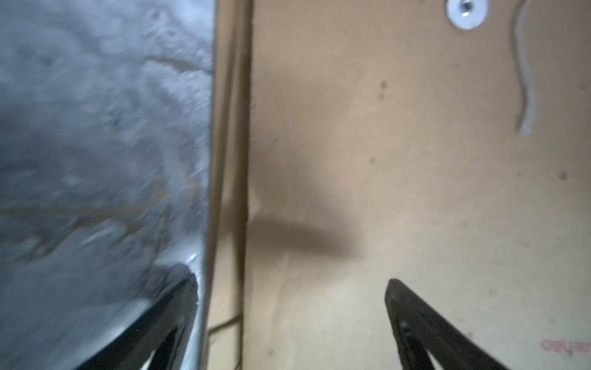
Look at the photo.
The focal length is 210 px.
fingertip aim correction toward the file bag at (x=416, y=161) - Right 0.07 m, up 0.04 m.
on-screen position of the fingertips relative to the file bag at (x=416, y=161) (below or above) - Below.
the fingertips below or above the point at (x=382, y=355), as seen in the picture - Above.
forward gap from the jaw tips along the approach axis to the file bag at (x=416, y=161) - 0.05 m.
